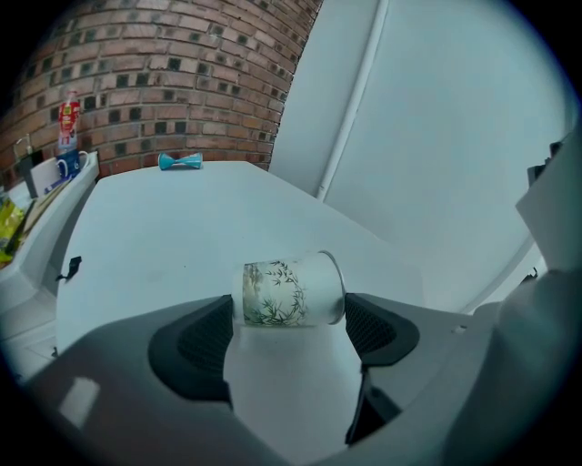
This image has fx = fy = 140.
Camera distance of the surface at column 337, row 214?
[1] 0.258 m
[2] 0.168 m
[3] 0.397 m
[3]
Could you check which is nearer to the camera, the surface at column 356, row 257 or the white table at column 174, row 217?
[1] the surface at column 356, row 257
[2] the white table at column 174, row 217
[2]
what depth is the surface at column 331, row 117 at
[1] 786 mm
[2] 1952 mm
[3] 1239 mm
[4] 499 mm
[4]
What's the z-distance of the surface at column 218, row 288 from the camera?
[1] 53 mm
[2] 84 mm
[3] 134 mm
[3]
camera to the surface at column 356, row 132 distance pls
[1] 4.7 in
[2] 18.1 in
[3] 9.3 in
[2]
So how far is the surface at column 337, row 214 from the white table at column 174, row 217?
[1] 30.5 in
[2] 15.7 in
[2]
